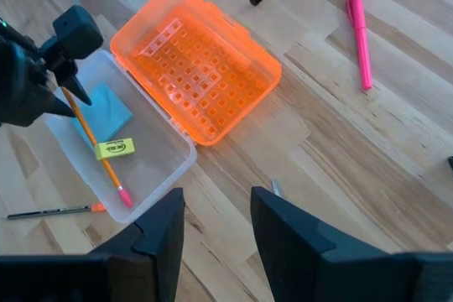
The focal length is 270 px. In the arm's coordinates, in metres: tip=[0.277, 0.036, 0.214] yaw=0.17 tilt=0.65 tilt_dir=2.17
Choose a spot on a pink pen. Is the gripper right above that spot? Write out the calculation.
Pink pen: at (359, 42)
Spot straight below the gripper: (261, 208)
Error right in the picture ≈ 0.125 m
Error up in the picture ≈ 0.196 m
Picture right, in the arm's axes = (cos(yaw), sin(yaw)) = (cos(0.17), sin(0.17)) = (0.986, 0.169)
Picture up, in the arm's axes = (-sin(yaw), cos(yaw)) = (-0.169, 0.986)
Move = error right × picture right + error up × picture up = 0.125 × (0.986, 0.169) + 0.196 × (-0.169, 0.986) = (0.090, 0.214) m
Target = tip + move = (0.277, 0.036) + (0.090, 0.214) = (0.367, 0.250) m
Distance to move = √(0.090² + 0.214²) = 0.232 m
Lined up (within 0.02 m)? 0.232 ≥ 0.02, so no
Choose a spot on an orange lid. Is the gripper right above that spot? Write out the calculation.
Orange lid: at (199, 71)
Spot straight below the gripper: (261, 208)
Error right in the picture ≈ -0.074 m
Error up in the picture ≈ 0.184 m
Picture right, in the arm's axes = (cos(yaw), sin(yaw)) = (cos(0.17), sin(0.17)) = (0.986, 0.169)
Picture up, in the arm's axes = (-sin(yaw), cos(yaw)) = (-0.169, 0.986)
Move = error right × picture right + error up × picture up = -0.074 × (0.986, 0.169) + 0.184 × (-0.169, 0.986) = (-0.104, 0.169) m
Target = tip + move = (0.277, 0.036) + (-0.104, 0.169) = (0.173, 0.205) m
Distance to move = √((-0.104)² + 0.169²) = 0.198 m
Lined up (within 0.02 m)? 0.198 ≥ 0.02, so no
